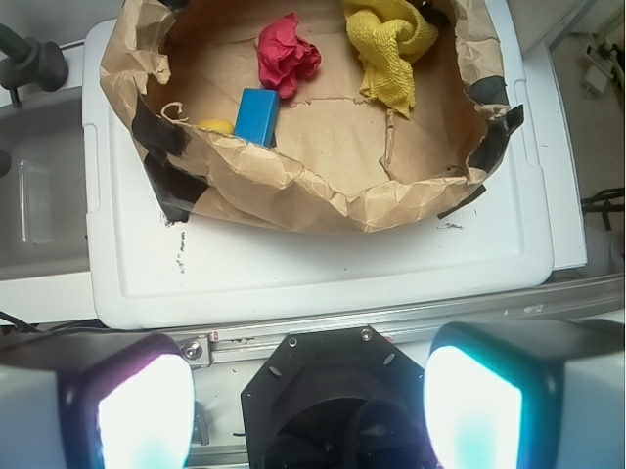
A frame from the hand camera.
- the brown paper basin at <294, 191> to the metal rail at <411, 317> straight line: 17.1cm
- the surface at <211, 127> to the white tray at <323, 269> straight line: 15.2cm
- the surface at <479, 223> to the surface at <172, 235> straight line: 27.2cm
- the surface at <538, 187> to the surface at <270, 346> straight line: 27.7cm
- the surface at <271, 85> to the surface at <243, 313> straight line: 19.8cm
